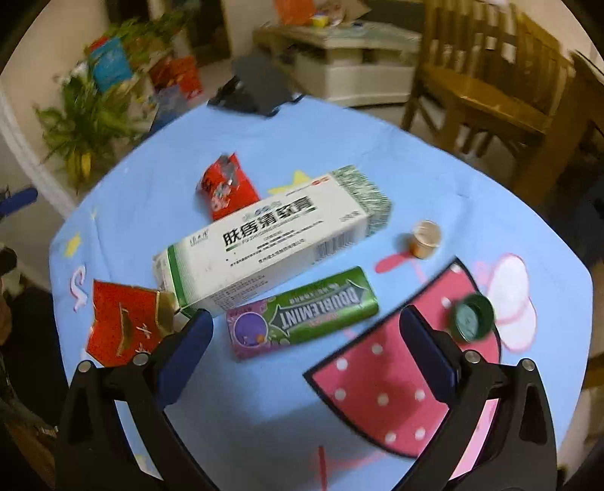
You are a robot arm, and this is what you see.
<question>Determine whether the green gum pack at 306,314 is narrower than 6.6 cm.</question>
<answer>yep</answer>
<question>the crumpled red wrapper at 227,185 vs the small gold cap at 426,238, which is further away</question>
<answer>I'd go with the crumpled red wrapper.</answer>
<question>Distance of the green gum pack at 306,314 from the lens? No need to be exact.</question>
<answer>It's about 0.12 m away.</answer>
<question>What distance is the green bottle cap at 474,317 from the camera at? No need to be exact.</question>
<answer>The depth is 0.11 m.</answer>
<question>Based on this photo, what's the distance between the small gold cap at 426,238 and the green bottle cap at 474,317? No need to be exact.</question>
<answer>That's roughly 0.06 m.</answer>
